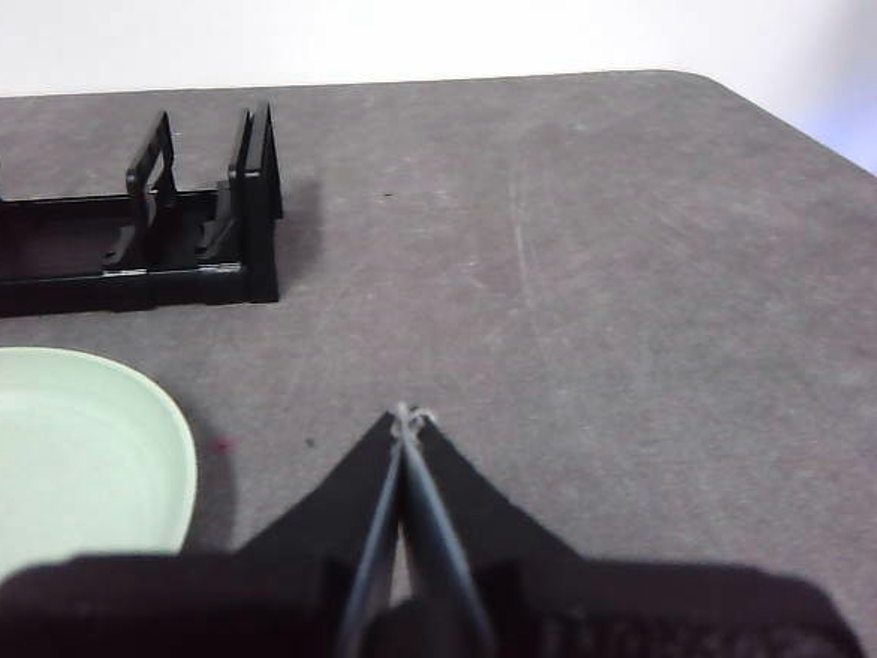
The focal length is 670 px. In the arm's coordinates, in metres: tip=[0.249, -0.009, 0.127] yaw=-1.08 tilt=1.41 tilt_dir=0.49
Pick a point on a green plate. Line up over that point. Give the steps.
Green plate: at (41, 479)
Where the gripper would land: below the picture
Error right in the picture: about -0.149 m
Error up in the picture: about 0.098 m
Picture right, in the arm's axes = (cos(yaw), sin(yaw)) = (cos(-1.08), sin(-1.08)) = (0.471, -0.882)
Picture up, in the arm's axes = (-sin(yaw), cos(yaw)) = (0.882, 0.471)
Move = error right * picture right + error up * picture up = -0.149 * (0.471, -0.882) + 0.098 * (0.882, 0.471) = (0.016, 0.178) m
New position = tip + move = (0.249, -0.009) + (0.016, 0.178) = (0.265, 0.169) m
Distance to move = sqrt(0.016^2 + 0.178^2) = 0.179 m
Lined up before the move (within 0.02 m)? 0.179 >= 0.02, so no
